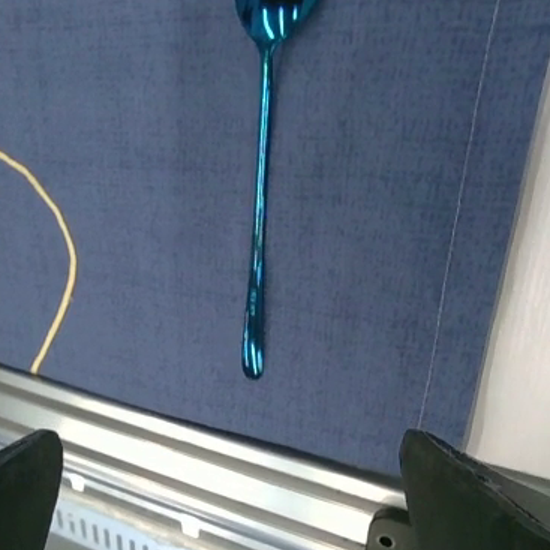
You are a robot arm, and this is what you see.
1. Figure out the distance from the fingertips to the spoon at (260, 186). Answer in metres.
approximately 0.147 m
